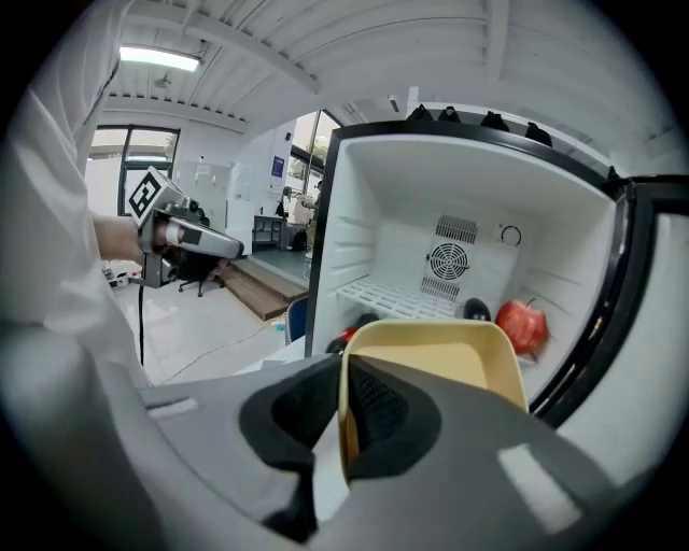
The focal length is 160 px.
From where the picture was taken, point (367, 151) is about 20.0 centimeters away.
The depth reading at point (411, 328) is 12.4 centimeters.
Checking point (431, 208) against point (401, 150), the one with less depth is point (401, 150).
